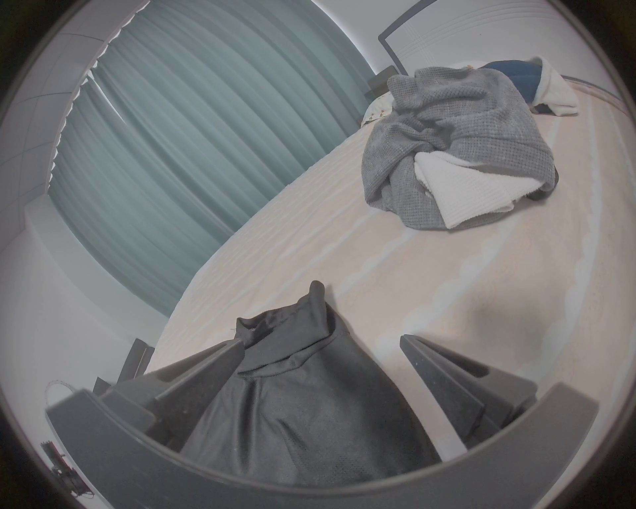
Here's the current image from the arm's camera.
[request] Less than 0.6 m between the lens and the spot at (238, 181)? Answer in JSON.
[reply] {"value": false}
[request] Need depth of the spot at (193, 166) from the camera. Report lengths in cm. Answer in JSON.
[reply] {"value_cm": 103.2}
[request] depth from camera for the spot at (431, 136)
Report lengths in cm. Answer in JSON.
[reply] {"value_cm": 14.6}
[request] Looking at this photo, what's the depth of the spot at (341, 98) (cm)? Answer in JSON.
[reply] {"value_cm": 100.1}
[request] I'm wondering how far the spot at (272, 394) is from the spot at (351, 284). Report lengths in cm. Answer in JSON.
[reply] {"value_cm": 12.9}
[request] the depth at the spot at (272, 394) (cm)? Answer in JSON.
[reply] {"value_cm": 12.3}
